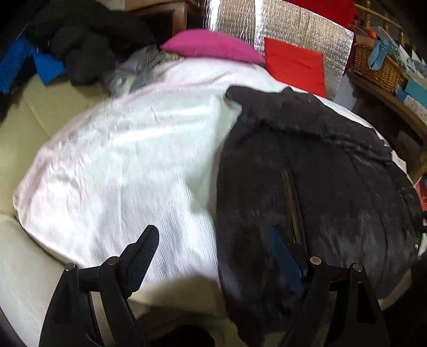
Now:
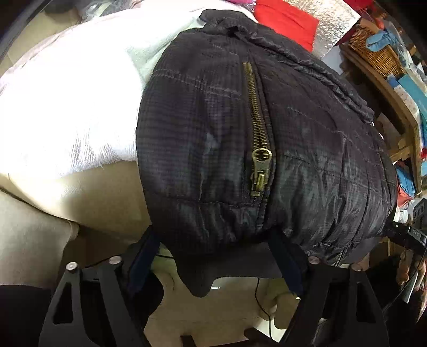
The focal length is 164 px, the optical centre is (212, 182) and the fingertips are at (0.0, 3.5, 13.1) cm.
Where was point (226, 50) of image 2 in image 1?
[265, 163]
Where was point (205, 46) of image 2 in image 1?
[249, 166]
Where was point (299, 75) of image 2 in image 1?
[324, 157]
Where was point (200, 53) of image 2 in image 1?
[247, 178]
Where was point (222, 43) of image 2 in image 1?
[259, 150]
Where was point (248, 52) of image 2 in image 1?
[282, 152]
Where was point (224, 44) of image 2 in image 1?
[261, 150]
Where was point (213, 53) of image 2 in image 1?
[257, 175]
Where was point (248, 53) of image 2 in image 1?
[282, 155]
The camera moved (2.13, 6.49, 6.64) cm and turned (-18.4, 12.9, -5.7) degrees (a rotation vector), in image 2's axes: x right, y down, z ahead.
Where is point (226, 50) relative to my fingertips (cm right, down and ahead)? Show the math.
In image 1: (265, 163)
Lens distortion: too large to triangulate
Depth by eye: about 15.6 cm
Right of the camera: about 1.8 cm
Down from the camera: about -16.6 cm
From the fingertips = (right, down, depth) - fingertips = (1.8, -16.6, 15.6) - (0.0, 3.5, 13.1) = (1.8, -20.1, 2.5) cm
Between the fingers? no
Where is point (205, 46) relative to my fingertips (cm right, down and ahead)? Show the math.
In image 1: (249, 166)
Lens distortion: too large to triangulate
Depth by eye: about 14.6 cm
Right of the camera: about -0.8 cm
Down from the camera: about -16.3 cm
From the fingertips = (right, down, depth) - fingertips = (-0.8, -16.3, 14.6) - (0.0, 3.5, 13.1) = (-0.8, -19.8, 1.5) cm
Between the fingers? no
